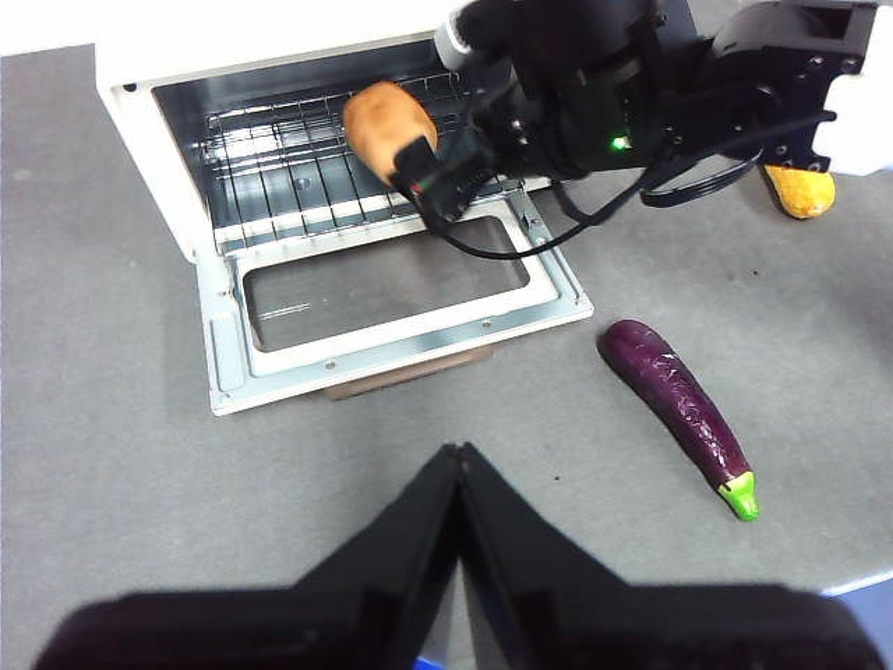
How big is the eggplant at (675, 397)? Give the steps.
True span: about 15.5 cm
Endpoints: (613, 324), (754, 491)
Span in the image = sqrt((754 - 613)^2 + (491 - 324)^2) = 219 px
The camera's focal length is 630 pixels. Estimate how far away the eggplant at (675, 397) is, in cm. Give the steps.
Distance from the camera = focal length * true span / span in the image = 630 * 15.5 / 219 = 44.6 cm
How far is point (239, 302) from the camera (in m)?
0.496
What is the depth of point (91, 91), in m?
0.702
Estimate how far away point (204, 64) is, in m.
0.395
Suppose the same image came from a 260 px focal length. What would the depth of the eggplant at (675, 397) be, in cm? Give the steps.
Distance from the camera = focal length * true span / span in the image = 260 * 15.5 / 219 = 18.4 cm
